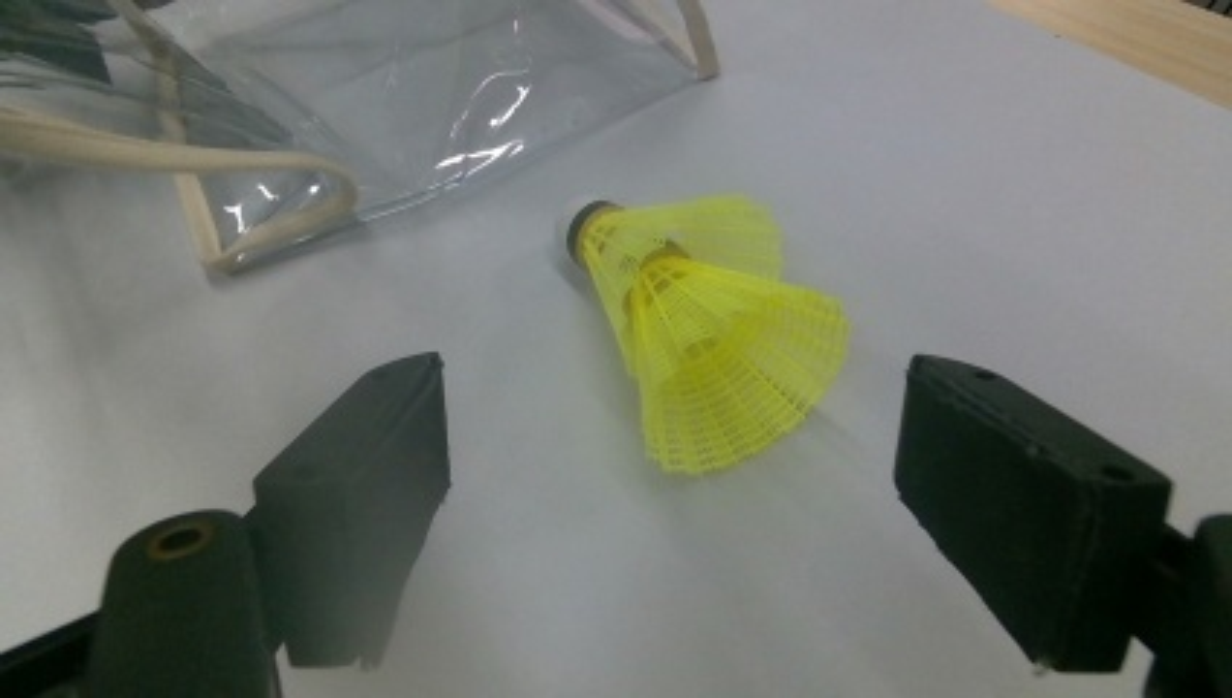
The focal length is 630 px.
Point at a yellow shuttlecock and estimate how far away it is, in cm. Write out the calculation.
Location: (730, 335)
Endpoints: (675, 204), (769, 443)
Size in the image = sqrt((769 - 675)^2 + (443 - 204)^2) = 257 px
Real size ≈ 7.9 cm
Depth = focal length * real size / size in the image = 630 * 7.9 / 257 = 19.4 cm
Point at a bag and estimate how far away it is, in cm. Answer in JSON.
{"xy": [326, 109], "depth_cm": 32.2}
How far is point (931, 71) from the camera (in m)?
0.288
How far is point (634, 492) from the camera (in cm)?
19.4
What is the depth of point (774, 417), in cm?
20.0
